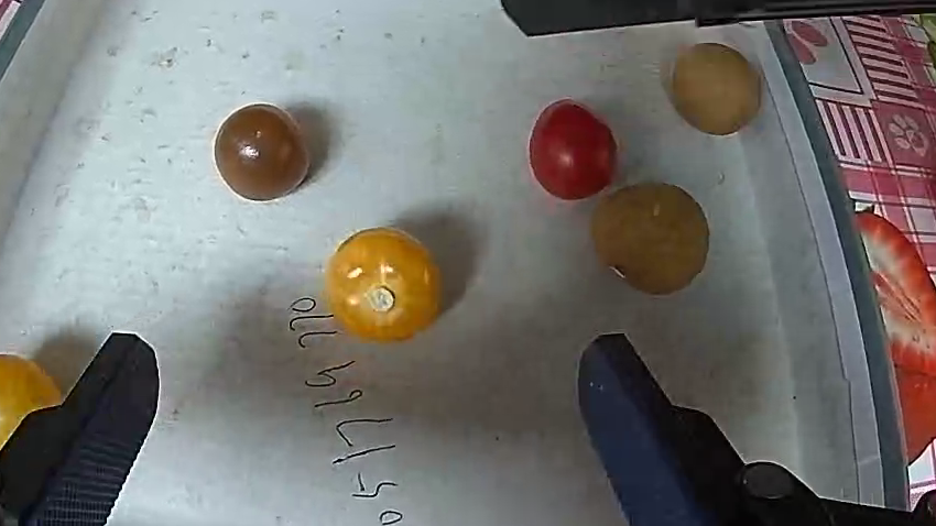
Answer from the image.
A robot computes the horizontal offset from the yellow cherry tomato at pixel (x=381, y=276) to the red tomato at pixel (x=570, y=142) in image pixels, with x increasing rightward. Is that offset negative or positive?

positive

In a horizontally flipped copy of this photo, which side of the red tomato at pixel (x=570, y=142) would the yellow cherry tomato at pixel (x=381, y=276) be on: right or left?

right

